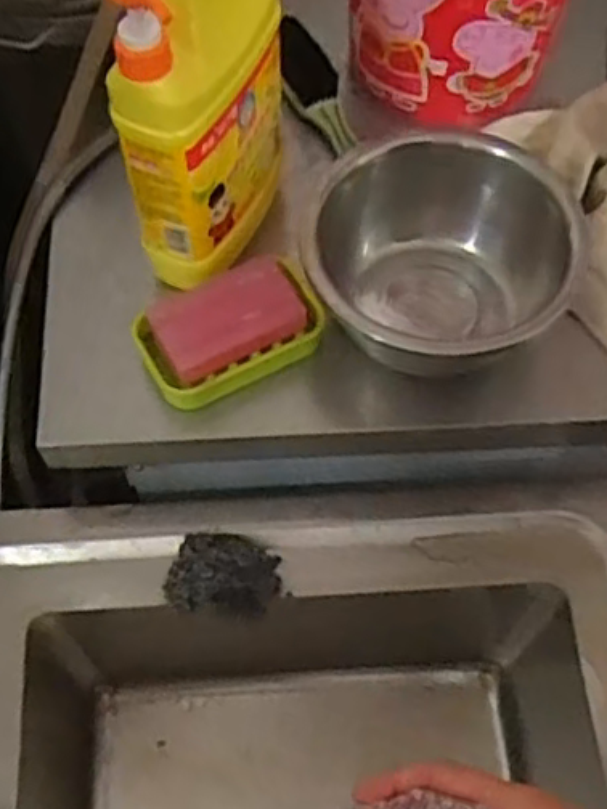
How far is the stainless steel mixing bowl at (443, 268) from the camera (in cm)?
66.2
